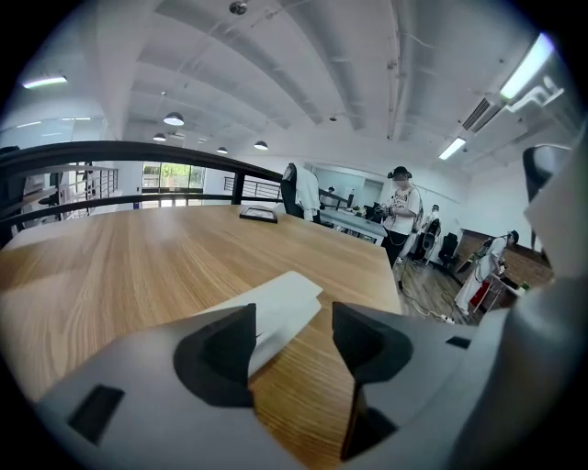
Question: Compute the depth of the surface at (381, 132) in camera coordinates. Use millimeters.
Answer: I'd estimate 3228 millimeters.

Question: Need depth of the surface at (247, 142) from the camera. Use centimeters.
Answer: Looks like 541.2 centimeters.

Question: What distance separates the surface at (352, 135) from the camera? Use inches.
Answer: 144.1 inches or so.

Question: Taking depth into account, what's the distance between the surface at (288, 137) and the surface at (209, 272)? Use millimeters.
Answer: It's about 5833 millimeters.

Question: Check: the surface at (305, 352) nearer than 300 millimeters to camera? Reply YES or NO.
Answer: YES

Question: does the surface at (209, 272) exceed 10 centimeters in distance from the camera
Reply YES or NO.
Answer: YES

